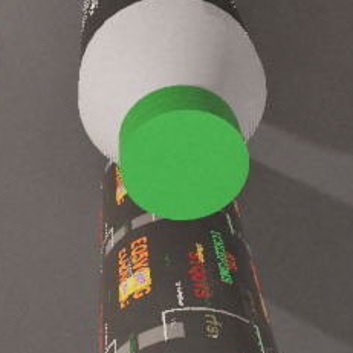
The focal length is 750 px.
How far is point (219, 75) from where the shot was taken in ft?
0.616

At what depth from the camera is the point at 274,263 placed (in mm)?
346

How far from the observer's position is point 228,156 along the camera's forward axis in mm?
177

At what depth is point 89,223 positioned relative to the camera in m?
0.327

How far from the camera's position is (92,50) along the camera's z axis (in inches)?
7.84

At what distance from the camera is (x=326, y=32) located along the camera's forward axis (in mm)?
289

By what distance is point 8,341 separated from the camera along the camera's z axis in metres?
0.359

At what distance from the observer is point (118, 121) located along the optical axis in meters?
0.188
